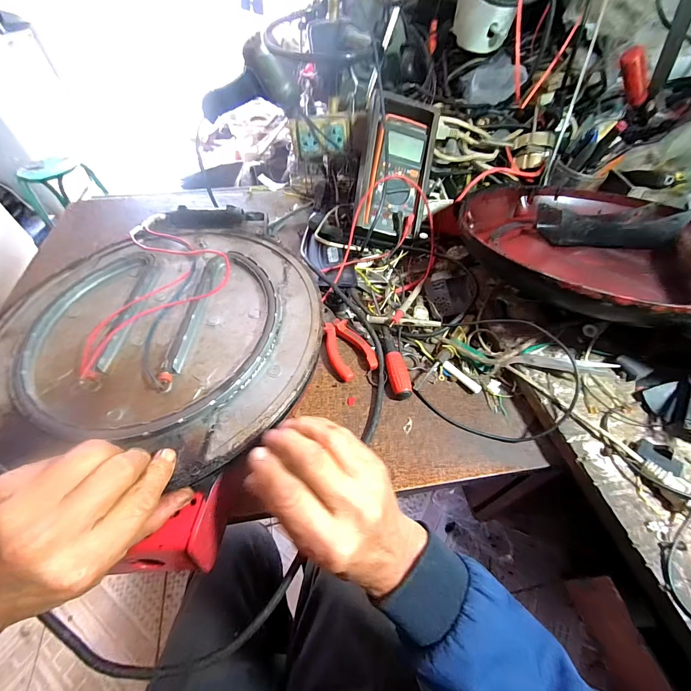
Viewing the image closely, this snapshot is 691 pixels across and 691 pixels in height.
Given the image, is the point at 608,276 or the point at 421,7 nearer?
the point at 608,276

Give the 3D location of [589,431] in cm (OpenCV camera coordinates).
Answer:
(24.6, 8.7, 33.1)

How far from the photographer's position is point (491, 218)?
504mm

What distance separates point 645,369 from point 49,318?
63.6cm

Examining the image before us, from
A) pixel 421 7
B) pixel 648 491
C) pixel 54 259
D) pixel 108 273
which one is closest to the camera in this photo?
pixel 648 491

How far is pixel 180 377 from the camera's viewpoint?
0.988ft

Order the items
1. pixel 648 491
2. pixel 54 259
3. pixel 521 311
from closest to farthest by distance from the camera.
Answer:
pixel 648 491, pixel 521 311, pixel 54 259

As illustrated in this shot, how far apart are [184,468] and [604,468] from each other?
37.1 cm

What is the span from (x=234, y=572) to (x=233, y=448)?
432 millimetres

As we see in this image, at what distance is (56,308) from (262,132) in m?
1.874

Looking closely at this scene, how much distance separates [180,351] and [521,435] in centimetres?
36.6

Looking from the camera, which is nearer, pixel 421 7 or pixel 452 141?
pixel 452 141

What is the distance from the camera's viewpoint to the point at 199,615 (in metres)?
0.513

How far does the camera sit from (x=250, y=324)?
33.9 centimetres

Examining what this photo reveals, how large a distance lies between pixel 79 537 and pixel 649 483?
1.434 ft

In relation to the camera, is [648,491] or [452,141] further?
[452,141]

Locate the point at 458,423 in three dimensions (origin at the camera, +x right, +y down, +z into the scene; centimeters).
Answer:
(12.7, 8.8, 37.0)

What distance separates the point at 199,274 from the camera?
1.241ft

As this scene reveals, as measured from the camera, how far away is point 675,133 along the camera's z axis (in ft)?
1.688

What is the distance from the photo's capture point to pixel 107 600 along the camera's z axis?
0.894 metres

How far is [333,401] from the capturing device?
15.12 inches

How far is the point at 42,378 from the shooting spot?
0.303 metres

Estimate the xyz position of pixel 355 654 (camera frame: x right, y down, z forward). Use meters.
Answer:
(0.013, 0.418, 0.444)
